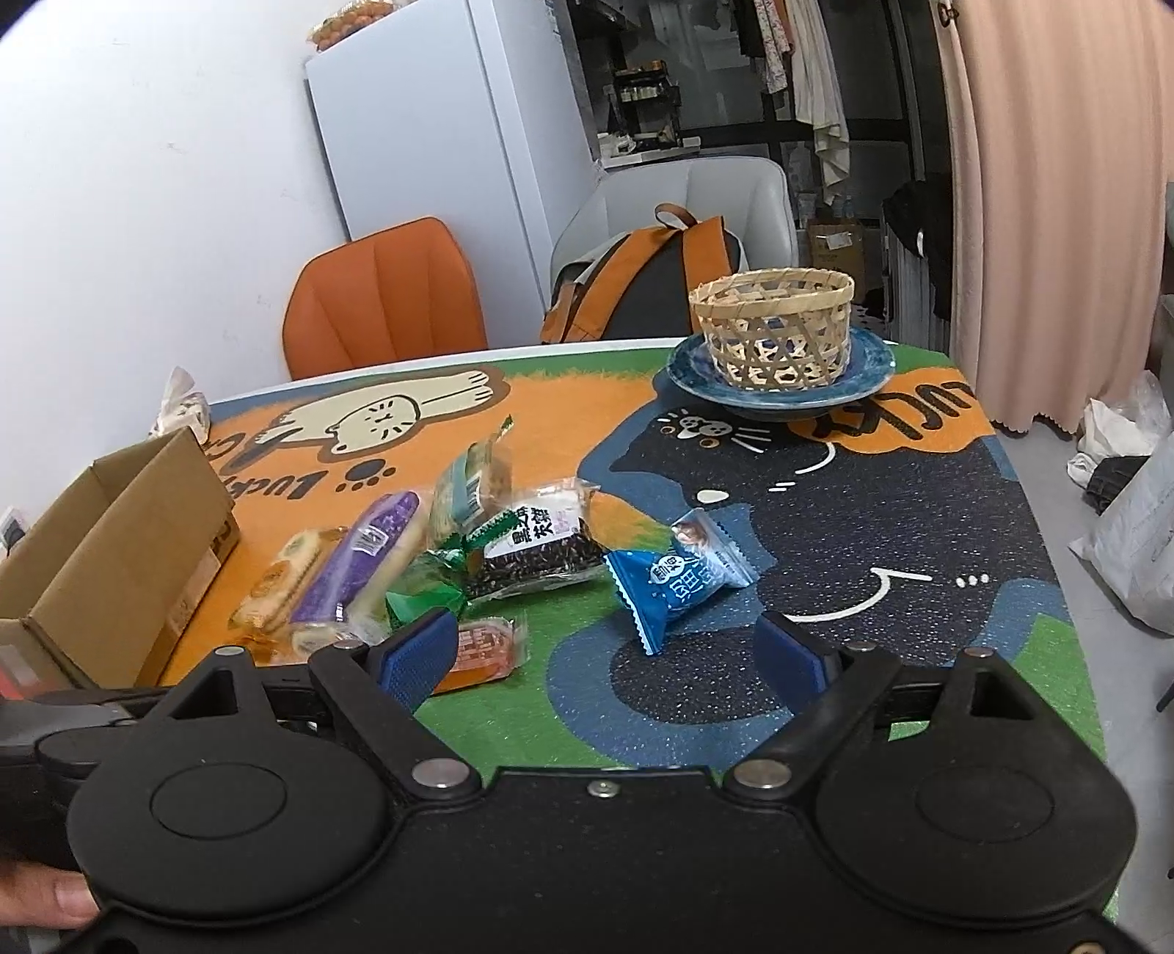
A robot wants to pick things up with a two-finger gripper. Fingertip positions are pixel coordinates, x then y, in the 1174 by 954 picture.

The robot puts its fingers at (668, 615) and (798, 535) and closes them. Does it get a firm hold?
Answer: No

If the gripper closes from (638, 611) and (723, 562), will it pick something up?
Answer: No

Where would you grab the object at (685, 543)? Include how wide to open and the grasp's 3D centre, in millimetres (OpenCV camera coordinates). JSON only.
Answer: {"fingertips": [[612, 633], [751, 549]], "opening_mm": 76, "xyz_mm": [36, 46, 233]}

